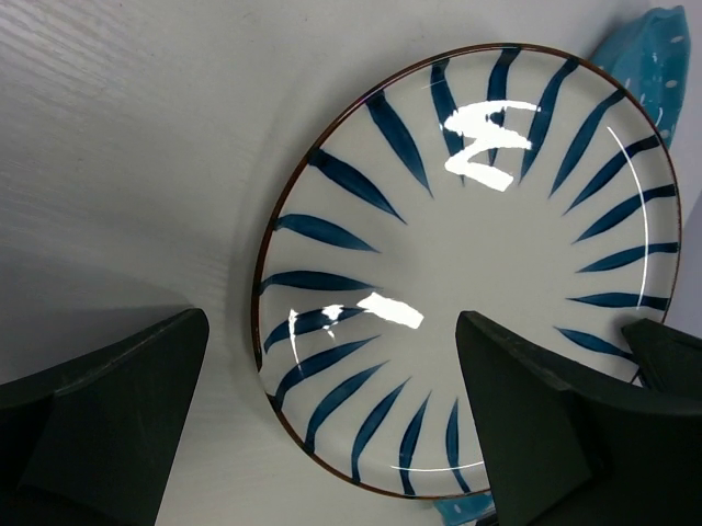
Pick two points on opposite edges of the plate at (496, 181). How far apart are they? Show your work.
Real span ≈ 20.3 cm
Edges: (273, 407), (650, 122)
Apparent span = sqrt((650 - 273)^2 + (407 - 122)^2) = 473 px
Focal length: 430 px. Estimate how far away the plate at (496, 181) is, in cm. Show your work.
Distance from the camera = focal length * real span / apparent span = 430 * 20.3 / 473 = 18.5 cm
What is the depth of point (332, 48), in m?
0.15
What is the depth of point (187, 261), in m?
0.14
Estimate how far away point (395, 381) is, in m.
0.20
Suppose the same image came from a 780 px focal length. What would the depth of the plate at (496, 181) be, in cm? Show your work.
Distance from the camera = focal length * real span / apparent span = 780 * 20.3 / 473 = 33.5 cm
